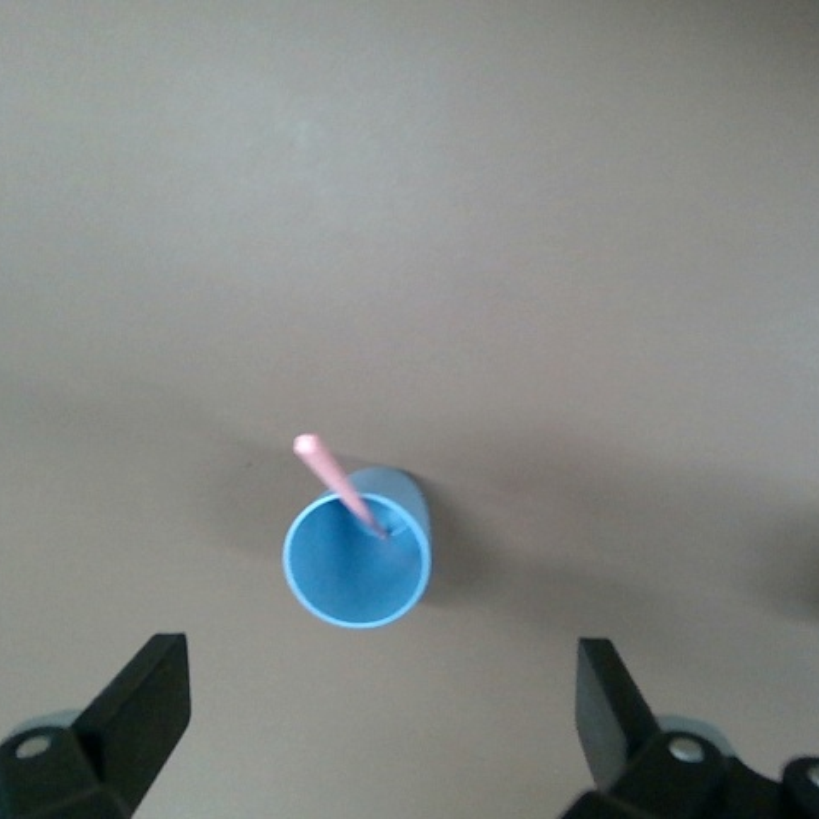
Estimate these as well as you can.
<question>Find: distance between gripper tips and the blue cup. Tell me briefly.</question>
<answer>Close to 254 mm.</answer>
